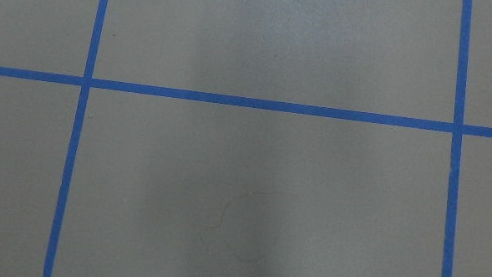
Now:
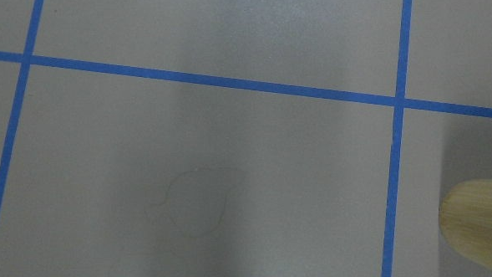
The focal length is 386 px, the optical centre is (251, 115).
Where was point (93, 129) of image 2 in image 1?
[150, 151]
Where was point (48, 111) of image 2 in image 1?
[106, 133]
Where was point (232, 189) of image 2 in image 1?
[286, 214]
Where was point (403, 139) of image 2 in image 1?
[462, 166]
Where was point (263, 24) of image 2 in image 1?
[317, 48]
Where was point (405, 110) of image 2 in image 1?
[464, 136]
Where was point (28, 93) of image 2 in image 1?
[88, 115]
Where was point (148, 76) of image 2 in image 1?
[202, 99]
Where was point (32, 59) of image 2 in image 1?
[91, 82]
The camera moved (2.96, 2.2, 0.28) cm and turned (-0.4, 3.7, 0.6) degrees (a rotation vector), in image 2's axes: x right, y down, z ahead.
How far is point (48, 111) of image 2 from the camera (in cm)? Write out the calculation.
Match in image 1: (106, 133)
Lens distortion: small
Without the rotation = (106, 133) rotated by (0.4, -3.7, -0.6) degrees = (77, 132)
Shift in x = 77 - 48 = 29 px
Pixels from centre = 77 - 251 = -174 px
Depth = (focal length * move right - pixels from centre * move ahead) / shift = (386 * 2.96 - (-174) * 0.28) / 29 = (1142.56 - (-48.72)) / 29 = 1191.28 / 29 = 41.1 cm
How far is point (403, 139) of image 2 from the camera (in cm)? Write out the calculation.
Match in image 1: (462, 166)
Lens distortion: small
Without the rotation = (462, 166) rotated by (0.4, -3.7, -0.6) degrees = (431, 160)
Shift in x = 431 - 403 = 28 px
Pixels from centre = 431 - 251 = 180 px
Depth = (focal length * move right - pixels from centre * move ahead) / shift = (386 * 2.96 - 180 * 0.28) / 28 = (1142.56 - 50.4) / 28 = 1092.16 / 28 = 39.0 cm
